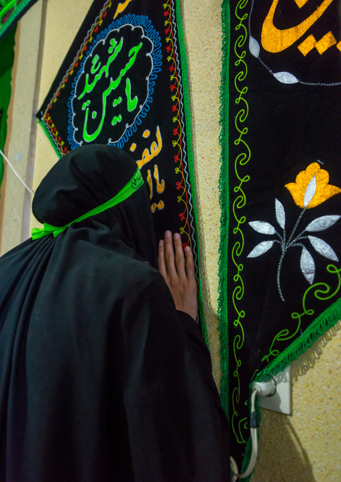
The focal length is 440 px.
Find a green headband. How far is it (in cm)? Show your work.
Pixel: (96, 210)
Endpoints: (32, 238), (142, 182)
Size in the image = sqrt((142 - 32)^2 + (238 - 182)^2) = 123 px
Real size: about 24.5 cm
Depth = focal length * real size / size in the image = 440 * 24.5 / 123 = 87.6 cm
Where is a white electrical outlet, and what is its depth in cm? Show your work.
Pixel: (279, 395)
Endpoints: (274, 409), (289, 366)
Size in the image = sqrt((289 - 274)^2 + (409 - 366)^2) = 46 px
Real size: about 7.6 cm
Depth = focal length * real size / size in the image = 440 * 7.6 / 46 = 72.7 cm
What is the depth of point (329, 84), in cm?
70.3
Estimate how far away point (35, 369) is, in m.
0.656
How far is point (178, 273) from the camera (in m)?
0.903
